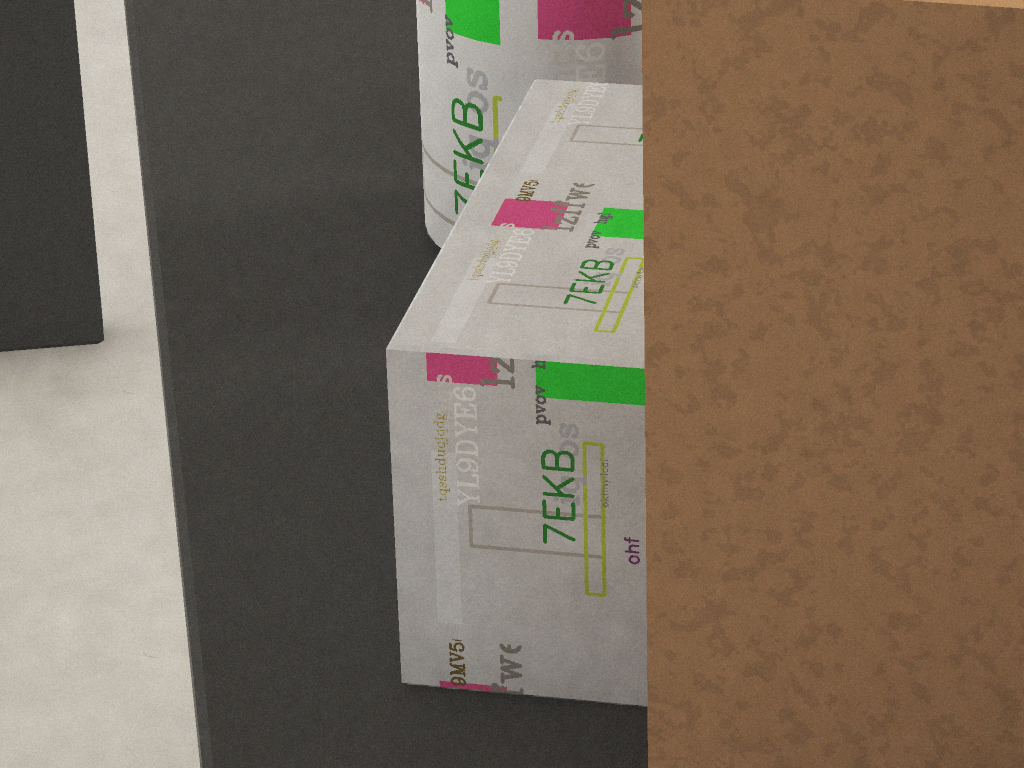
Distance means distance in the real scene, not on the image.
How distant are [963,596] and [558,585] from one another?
0.377 ft

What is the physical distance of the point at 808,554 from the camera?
531 millimetres

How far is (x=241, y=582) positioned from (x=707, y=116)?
0.692ft

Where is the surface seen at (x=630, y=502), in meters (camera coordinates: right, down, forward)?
(0.022, 0.022, 0.612)

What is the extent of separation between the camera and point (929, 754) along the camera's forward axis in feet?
1.779

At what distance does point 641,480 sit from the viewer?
61.0 centimetres

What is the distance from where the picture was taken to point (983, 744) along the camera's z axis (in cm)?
53.9

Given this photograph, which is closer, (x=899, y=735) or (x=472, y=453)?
(x=899, y=735)

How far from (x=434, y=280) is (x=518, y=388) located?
0.036 m

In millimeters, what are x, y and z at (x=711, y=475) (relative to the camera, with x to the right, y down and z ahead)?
(31, 14, 529)

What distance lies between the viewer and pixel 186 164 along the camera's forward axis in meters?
0.868

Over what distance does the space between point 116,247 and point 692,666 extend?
1.793 meters

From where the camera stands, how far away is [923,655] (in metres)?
0.534

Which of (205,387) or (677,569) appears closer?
(677,569)

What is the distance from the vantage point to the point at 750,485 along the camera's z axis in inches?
20.80

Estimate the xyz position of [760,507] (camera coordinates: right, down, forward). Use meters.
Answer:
(0.039, 0.019, 0.530)

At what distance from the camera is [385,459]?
28.45 inches

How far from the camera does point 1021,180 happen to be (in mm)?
493

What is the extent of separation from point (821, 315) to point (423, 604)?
0.146 metres

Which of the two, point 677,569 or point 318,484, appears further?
point 318,484

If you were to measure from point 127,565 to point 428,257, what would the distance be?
1.134 m

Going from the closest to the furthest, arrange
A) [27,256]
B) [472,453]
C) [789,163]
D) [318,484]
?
[789,163] → [472,453] → [318,484] → [27,256]

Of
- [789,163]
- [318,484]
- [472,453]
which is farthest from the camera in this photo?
[318,484]
